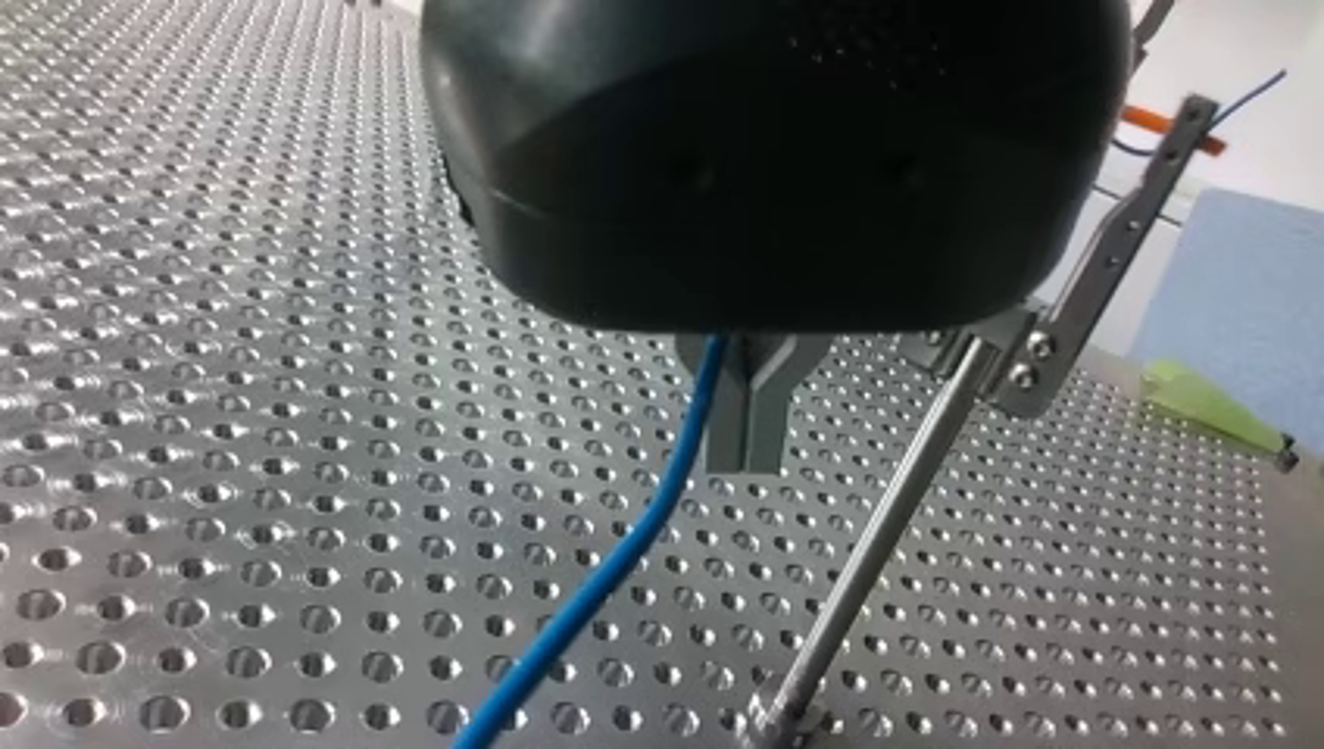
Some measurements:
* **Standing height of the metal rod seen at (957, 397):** 4.2 inches
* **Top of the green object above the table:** 0.7 inches
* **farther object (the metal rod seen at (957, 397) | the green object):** the green object
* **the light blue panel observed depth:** 31.0 inches
